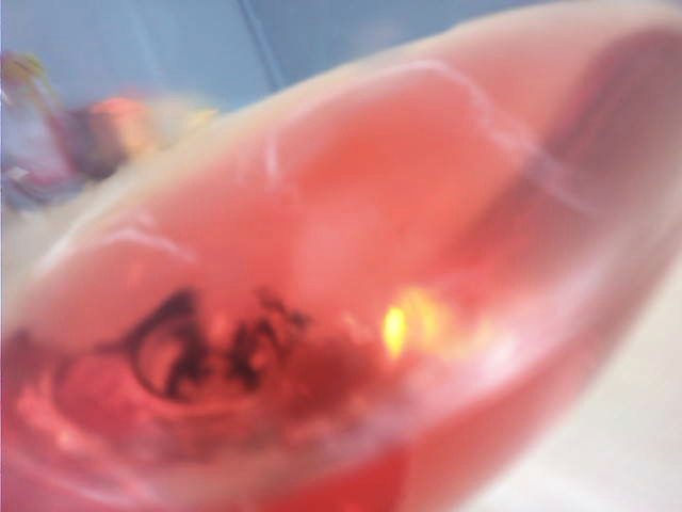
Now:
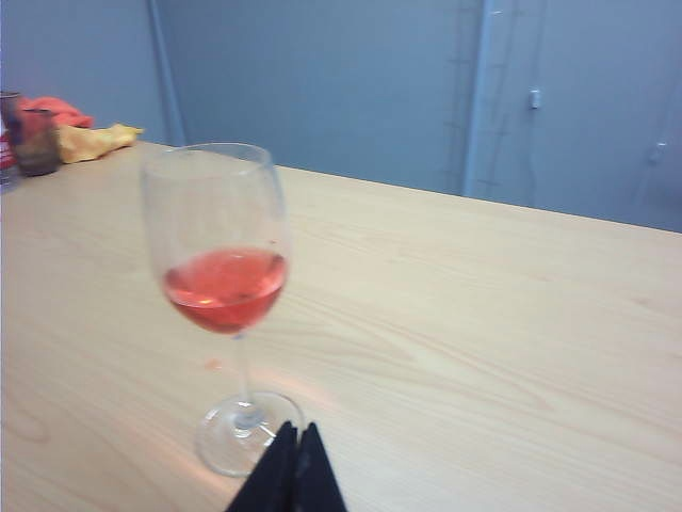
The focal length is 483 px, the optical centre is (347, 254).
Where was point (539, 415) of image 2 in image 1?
out of view
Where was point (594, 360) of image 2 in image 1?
out of view
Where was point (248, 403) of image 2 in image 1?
out of view
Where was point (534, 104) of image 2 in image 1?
out of view
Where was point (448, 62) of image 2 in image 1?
out of view
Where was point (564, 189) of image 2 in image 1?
out of view
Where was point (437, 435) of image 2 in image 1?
out of view
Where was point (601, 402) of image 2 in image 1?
out of view
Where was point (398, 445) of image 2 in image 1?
out of view
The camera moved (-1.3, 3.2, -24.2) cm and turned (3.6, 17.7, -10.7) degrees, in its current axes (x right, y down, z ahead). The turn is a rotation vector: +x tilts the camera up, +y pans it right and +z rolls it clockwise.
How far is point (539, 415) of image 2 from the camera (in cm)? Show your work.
Same point in image 1: out of view, so can't triangulate
Depth by eye ≈ 36.5 cm
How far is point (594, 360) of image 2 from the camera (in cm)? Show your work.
Same point in image 1: out of view, so can't triangulate
Depth by eye ≈ 42.0 cm
